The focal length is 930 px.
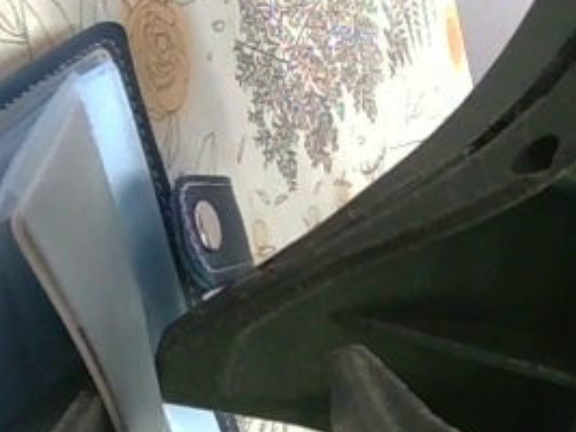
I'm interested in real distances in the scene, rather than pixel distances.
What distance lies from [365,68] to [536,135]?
19.2cm

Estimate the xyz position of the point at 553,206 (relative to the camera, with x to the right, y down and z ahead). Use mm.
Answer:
(48, -2, 169)

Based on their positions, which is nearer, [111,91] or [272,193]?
[111,91]

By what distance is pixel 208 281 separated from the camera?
0.623 ft

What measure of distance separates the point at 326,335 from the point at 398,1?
0.866 feet

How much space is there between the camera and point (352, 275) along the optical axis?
0.556 feet

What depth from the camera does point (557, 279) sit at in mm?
177

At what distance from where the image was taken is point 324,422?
182 millimetres

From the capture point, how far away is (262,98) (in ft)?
0.850

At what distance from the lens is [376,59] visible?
370mm

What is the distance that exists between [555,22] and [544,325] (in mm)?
58

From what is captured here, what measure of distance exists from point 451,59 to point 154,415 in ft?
1.239

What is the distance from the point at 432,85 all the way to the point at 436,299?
0.296 m

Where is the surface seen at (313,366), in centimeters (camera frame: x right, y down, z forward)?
(0.5, 2.9, 17.6)

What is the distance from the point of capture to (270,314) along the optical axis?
17.0 centimetres

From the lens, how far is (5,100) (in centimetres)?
15.1

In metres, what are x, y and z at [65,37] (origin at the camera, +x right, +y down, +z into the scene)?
(-0.042, -0.034, 0.175)

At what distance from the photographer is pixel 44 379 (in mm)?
135

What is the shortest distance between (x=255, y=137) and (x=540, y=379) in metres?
0.107
